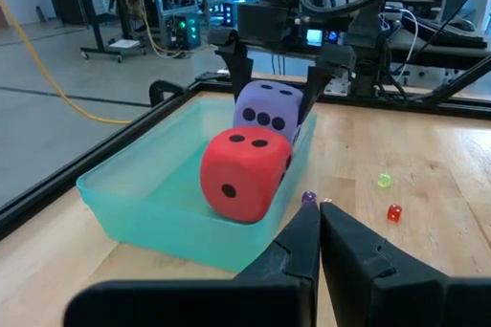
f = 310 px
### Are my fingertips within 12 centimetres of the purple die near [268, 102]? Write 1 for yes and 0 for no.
0

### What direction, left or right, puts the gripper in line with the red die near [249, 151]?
left

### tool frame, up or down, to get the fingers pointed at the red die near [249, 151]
down

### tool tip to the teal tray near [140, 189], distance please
32.0 centimetres

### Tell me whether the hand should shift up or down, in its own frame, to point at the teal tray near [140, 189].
down

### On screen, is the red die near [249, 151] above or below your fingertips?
above

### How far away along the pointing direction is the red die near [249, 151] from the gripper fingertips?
19.6 centimetres

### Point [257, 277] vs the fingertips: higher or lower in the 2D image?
lower

